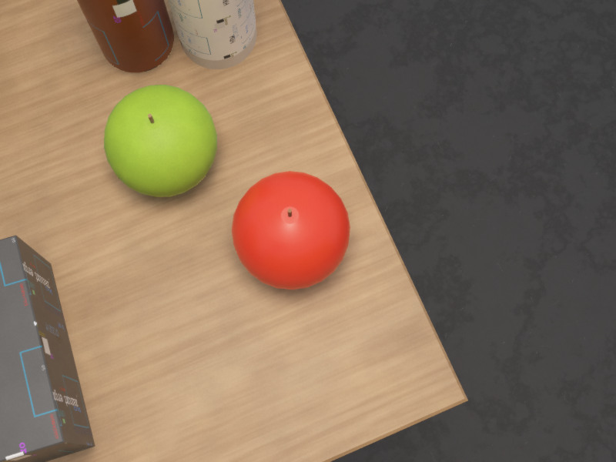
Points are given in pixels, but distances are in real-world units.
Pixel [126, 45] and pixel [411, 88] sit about 91.3 cm from each other.
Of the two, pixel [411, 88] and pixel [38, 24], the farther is pixel [411, 88].
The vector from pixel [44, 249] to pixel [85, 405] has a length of 11.0 cm.
